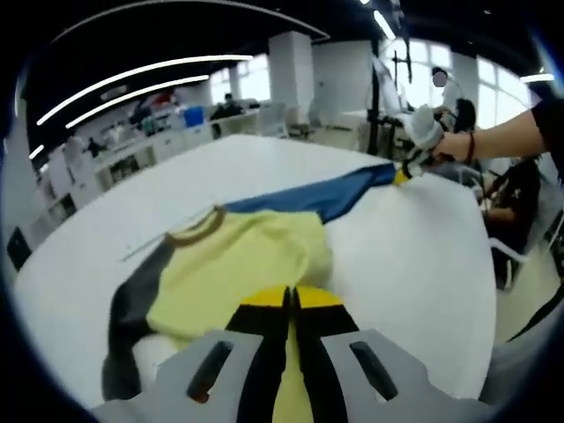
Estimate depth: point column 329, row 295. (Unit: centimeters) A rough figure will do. 10 centimeters.
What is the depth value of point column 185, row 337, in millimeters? 142 millimeters.
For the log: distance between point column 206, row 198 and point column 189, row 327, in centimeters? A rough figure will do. 31 centimeters.
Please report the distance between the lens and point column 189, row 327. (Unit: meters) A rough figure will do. 0.15 meters.
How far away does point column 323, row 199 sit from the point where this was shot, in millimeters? 365 millimeters.
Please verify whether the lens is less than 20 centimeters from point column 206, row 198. No.
